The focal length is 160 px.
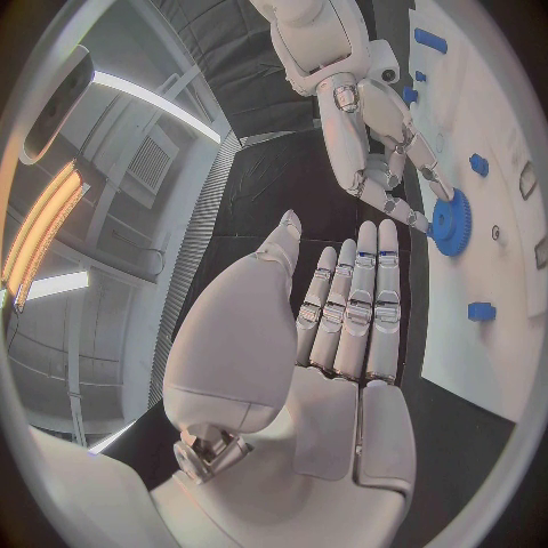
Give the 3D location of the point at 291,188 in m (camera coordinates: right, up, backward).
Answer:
(0.096, 0.452, -0.918)

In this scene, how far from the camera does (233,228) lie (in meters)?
1.078

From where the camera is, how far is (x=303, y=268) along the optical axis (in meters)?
0.766

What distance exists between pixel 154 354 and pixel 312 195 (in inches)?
68.75

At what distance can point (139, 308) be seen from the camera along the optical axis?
1.293m

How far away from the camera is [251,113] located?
1.043 m

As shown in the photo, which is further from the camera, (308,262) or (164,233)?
(164,233)

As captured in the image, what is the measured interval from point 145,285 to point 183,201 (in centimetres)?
88.1

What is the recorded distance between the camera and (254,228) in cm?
98.3

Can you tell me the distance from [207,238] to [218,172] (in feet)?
2.217

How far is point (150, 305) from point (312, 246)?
1.645m

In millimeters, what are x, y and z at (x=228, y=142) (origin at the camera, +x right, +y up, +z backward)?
(-591, 1346, -1586)

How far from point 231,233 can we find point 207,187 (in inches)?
30.28

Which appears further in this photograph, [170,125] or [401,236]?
[170,125]

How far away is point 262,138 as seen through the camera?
1239mm

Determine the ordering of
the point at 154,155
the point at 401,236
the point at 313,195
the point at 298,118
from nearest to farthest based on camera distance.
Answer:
the point at 401,236 → the point at 313,195 → the point at 298,118 → the point at 154,155

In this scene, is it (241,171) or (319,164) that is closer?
(319,164)

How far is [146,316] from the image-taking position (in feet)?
4.167

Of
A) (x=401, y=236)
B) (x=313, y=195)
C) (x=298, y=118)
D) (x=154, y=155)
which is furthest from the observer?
(x=154, y=155)

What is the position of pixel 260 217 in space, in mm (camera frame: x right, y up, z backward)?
(-103, 315, -976)

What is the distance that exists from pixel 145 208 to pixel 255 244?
1.631 meters

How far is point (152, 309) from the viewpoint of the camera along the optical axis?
1.277m

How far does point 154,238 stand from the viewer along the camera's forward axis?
4.764 feet
